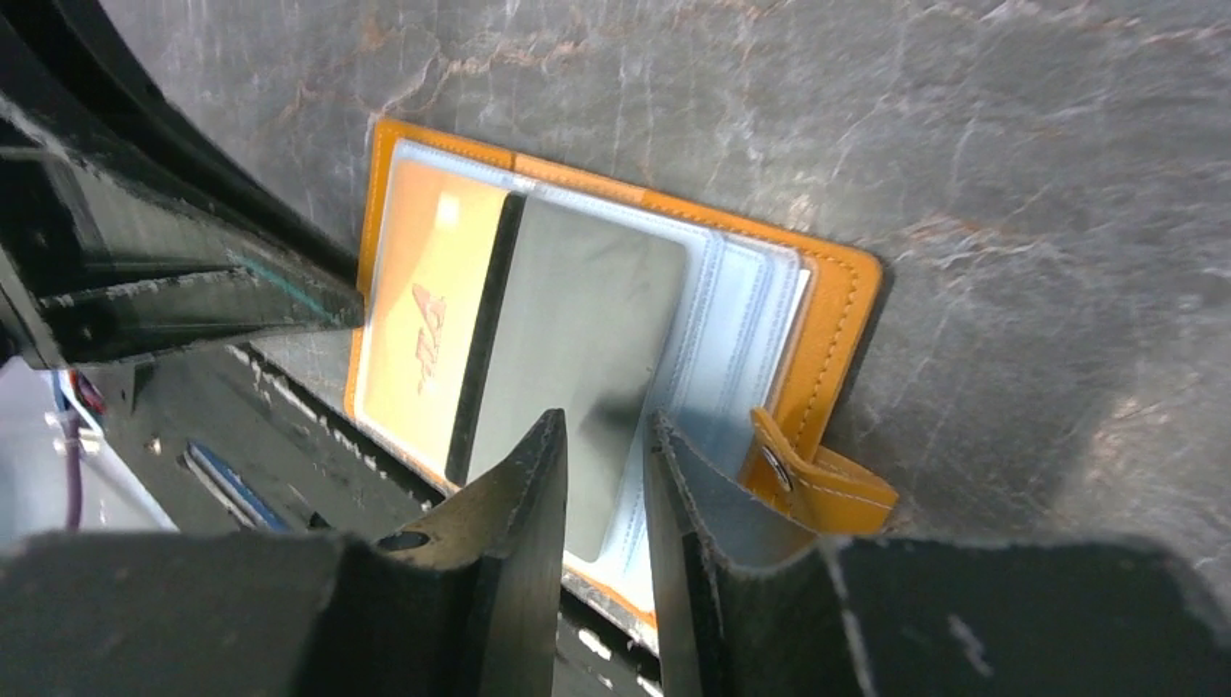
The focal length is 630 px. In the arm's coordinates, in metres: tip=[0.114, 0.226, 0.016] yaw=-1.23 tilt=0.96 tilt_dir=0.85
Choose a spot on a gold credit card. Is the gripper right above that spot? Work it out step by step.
Gold credit card: pixel (442, 206)
Where the gripper would land: (621, 416)
Offset right in the image ≈ -0.060 m
Offset up in the image ≈ 0.055 m
Image right, in the arm's axes = (cos(yaw), sin(yaw)) = (cos(-1.23), sin(-1.23)) = (0.334, -0.942)
Image up, in the arm's axes = (-sin(yaw), cos(yaw)) = (0.942, 0.334)
Move = offset right · image right + offset up · image up = -0.060 · (0.334, -0.942) + 0.055 · (0.942, 0.334) = (0.032, 0.075) m
New position = tip + move = (0.114, 0.226) + (0.032, 0.075) = (0.146, 0.301) m
Length of the move = √(0.032² + 0.075²) = 0.082 m
Lined up (within 0.02 m)? 0.082 ≥ 0.02, so no
